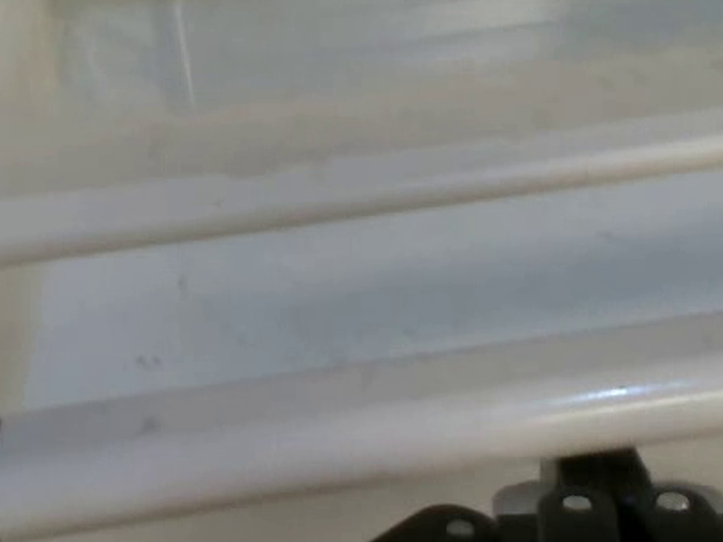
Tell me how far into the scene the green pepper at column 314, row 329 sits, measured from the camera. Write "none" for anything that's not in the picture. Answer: none
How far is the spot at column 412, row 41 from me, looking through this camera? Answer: around 357 mm
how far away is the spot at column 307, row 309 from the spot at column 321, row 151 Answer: around 157 mm
